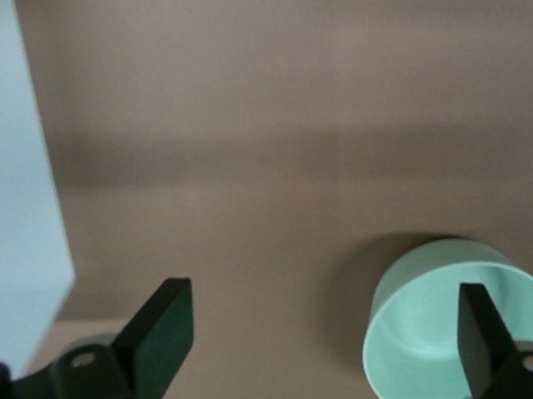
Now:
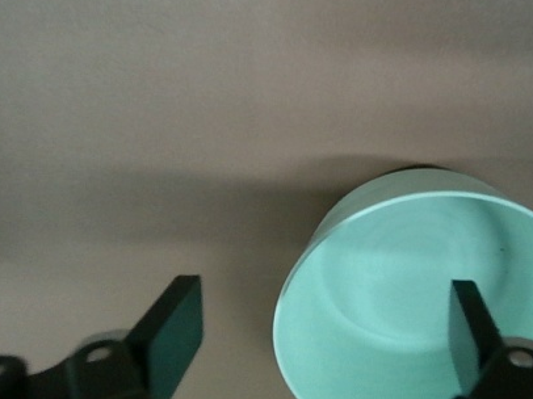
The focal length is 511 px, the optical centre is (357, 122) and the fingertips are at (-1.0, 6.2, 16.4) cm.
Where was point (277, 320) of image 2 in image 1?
[365, 354]
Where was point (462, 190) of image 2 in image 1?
[483, 260]
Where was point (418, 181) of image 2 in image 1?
[449, 251]
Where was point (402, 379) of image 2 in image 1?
[442, 380]
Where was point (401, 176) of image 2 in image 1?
[438, 246]
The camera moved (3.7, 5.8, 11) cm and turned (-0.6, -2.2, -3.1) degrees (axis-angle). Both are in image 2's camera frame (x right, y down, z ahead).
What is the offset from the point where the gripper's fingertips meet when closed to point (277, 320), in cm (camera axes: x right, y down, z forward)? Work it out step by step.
In image 1: (365, 354)
Lens distortion: small
Without the rotation = (365, 354) rotated by (0.6, 2.2, 3.1) degrees = (372, 348)
Shift in x = 372 − 277 = 95 px
Pixels from centre = 372 − 357 = 15 px
Depth = (focal length × move right − pixels from centre × move ahead) / shift = (511 × 3.7 − 15 × 11) / 95 = (1890.7 − 165) / 95 = 1725.7 / 95 = 18.2 cm
Right of the camera = (x − centre x) × depth / focal length = (277 − 357) × 18.2 / 511 = -2.8 cm
Down from the camera = (y − centre y) × depth / focal length = (320 − 122) × 18.2 / 511 = 7.1 cm
Offset = (right, down, depth) − fingertips = (-2.8, 7.1, 18.2) − (-1.0, 6.2, 16.4) = (-1.8, 0.9, 1.8) cm
Would closing now pinch that exact spot? no
